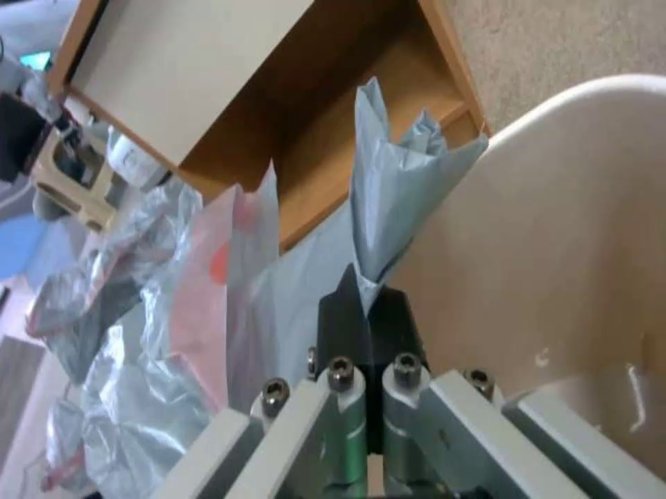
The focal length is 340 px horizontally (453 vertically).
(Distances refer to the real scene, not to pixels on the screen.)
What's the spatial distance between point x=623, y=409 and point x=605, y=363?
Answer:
3.0 centimetres
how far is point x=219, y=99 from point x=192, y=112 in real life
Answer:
4.2 centimetres
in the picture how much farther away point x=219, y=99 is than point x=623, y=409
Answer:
14.7 centimetres
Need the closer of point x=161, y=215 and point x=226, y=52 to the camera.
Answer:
point x=226, y=52
